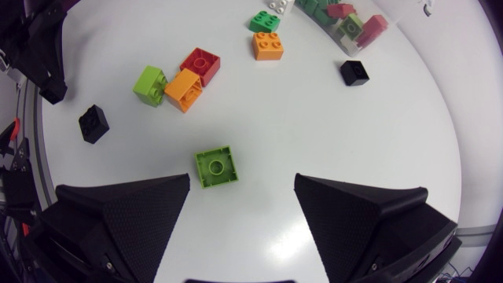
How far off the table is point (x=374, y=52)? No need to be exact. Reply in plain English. It's 0.00 metres up.
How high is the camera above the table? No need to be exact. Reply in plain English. It's 0.17 metres up.
